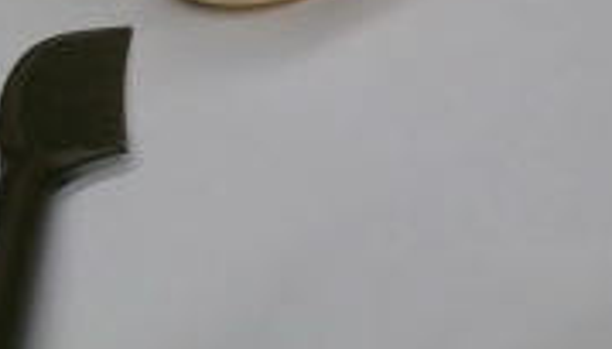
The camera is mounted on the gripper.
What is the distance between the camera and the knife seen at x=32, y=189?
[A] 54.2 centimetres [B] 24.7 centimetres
[B] 24.7 centimetres
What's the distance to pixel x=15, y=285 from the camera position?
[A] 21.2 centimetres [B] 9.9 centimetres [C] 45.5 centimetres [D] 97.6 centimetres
[A] 21.2 centimetres
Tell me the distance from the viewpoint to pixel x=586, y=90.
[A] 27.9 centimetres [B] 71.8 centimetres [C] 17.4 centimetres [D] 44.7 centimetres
[A] 27.9 centimetres
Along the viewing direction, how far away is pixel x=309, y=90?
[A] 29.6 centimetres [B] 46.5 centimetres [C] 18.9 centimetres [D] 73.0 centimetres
[A] 29.6 centimetres
